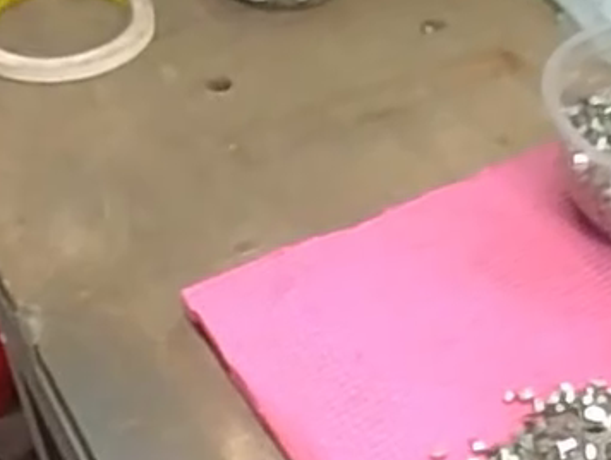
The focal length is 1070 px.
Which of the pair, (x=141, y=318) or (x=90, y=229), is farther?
(x=90, y=229)

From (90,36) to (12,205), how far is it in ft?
0.42

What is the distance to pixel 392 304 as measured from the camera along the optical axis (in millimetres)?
429

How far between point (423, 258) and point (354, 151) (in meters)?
0.10

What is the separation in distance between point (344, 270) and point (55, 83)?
0.20 m

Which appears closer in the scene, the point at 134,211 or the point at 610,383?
the point at 610,383

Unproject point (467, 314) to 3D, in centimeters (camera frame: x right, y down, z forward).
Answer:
(6.5, 3.4, 42.7)

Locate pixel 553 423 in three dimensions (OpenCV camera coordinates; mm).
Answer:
(91, 71, 387)

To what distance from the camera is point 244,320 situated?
0.43 m

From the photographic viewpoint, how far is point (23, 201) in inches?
19.64

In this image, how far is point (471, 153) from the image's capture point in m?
0.53

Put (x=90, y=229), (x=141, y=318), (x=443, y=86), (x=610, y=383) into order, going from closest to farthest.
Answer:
1. (x=610, y=383)
2. (x=141, y=318)
3. (x=90, y=229)
4. (x=443, y=86)

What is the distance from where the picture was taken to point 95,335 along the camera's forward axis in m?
0.45

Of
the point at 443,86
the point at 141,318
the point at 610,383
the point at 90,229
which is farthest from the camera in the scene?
the point at 443,86

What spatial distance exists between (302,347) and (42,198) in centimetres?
15.9

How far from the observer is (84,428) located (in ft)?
1.34

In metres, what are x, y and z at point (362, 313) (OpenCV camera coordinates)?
(0.023, 0.033, 0.427)

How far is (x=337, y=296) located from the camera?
435 millimetres

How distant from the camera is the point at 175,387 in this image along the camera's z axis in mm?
424

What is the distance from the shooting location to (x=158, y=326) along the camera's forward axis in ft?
1.46

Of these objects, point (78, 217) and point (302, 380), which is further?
point (78, 217)

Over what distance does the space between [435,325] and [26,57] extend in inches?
10.45

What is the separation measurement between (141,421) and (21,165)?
161 mm
